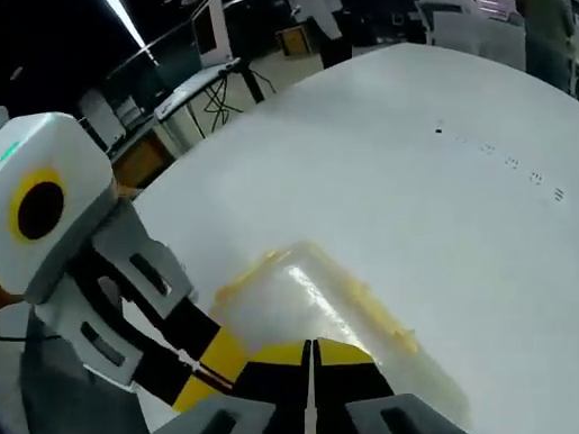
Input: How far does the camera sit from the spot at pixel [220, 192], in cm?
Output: 39.5 centimetres
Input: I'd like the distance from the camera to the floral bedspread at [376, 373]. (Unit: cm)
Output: I can't answer that: there isn't a floral bedspread in the photo.
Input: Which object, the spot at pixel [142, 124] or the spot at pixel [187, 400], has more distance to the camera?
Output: The spot at pixel [142, 124]
